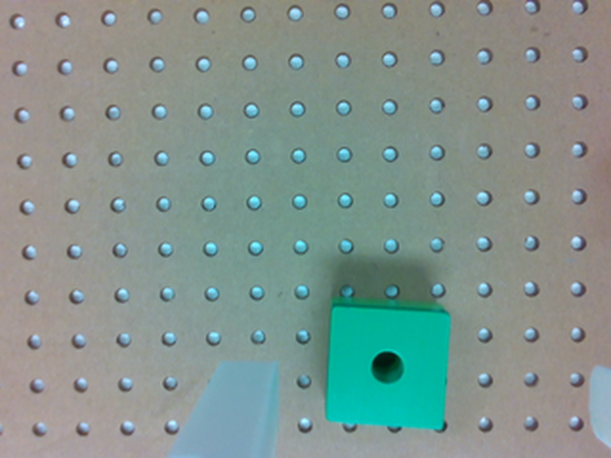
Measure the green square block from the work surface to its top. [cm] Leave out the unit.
3.1
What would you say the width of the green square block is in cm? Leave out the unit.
5.9
